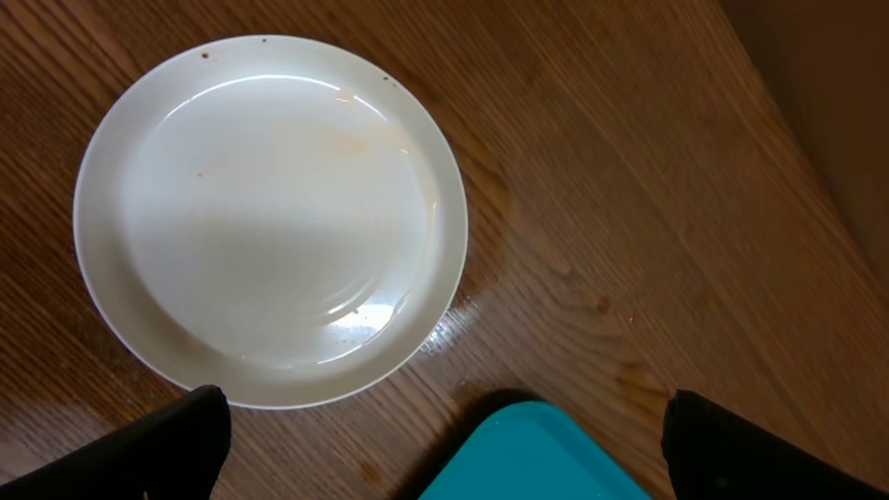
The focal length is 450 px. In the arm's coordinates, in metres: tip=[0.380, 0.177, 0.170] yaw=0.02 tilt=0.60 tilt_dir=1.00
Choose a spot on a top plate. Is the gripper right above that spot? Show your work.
Top plate: at (270, 215)
Where the gripper would land: (338, 319)
Error right in the picture ≈ -0.037 m
Error up in the picture ≈ 0.057 m
Picture right, in the arm's axes = (cos(yaw), sin(yaw)) = (cos(0.02), sin(0.02)) = (1.000, 0.020)
Picture up, in the arm's axes = (-sin(yaw), cos(yaw)) = (-0.020, 1.000)
Move = error right × picture right + error up × picture up = -0.037 × (1.000, 0.020) + 0.057 × (-0.020, 1.000) = (-0.038, 0.056) m
Goal = tip + move = (0.380, 0.177) + (-0.038, 0.056) = (0.342, 0.233) m
Distance to move = √((-0.038)² + 0.056²) = 0.068 m
Lined up (within 0.02 m)? 0.068 ≥ 0.02, so no
